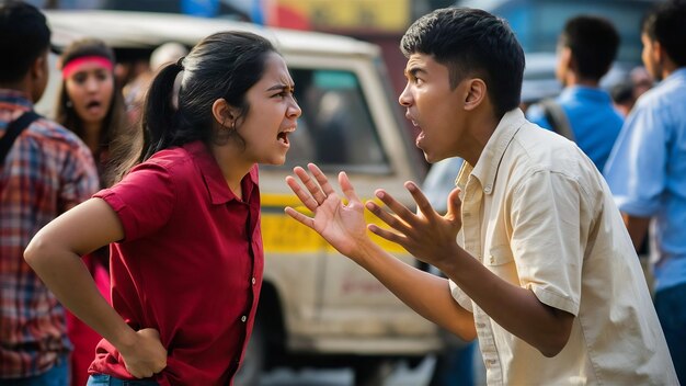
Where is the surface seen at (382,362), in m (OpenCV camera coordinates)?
(0.27, 1.13, 13.90)

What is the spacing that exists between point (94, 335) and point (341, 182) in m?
2.81

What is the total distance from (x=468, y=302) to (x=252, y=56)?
919mm

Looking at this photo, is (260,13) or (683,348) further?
(260,13)

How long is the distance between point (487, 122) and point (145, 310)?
102 cm

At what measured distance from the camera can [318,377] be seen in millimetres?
16939

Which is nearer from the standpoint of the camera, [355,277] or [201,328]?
[201,328]

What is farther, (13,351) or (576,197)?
(13,351)

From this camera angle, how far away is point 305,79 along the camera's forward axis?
43.1 ft

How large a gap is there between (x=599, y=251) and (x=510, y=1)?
27.3 metres

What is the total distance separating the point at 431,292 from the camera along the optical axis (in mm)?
5905

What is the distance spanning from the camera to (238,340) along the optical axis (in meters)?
5.63

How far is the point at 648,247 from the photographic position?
9.39m

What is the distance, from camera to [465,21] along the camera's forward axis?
214 inches

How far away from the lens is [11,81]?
7746mm

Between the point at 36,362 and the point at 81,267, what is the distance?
7.13 feet

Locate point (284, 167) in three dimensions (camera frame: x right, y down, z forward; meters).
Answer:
(-0.36, -0.16, 12.82)

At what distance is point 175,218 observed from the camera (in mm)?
5380

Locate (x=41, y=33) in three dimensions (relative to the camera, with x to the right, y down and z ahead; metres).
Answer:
(-1.14, -0.60, 7.84)

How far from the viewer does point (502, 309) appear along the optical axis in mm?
4851

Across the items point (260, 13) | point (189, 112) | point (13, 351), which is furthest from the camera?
point (260, 13)

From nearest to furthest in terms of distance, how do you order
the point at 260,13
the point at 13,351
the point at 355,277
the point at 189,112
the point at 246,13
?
the point at 189,112 → the point at 13,351 → the point at 355,277 → the point at 246,13 → the point at 260,13

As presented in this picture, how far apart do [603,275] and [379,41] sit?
32868 millimetres
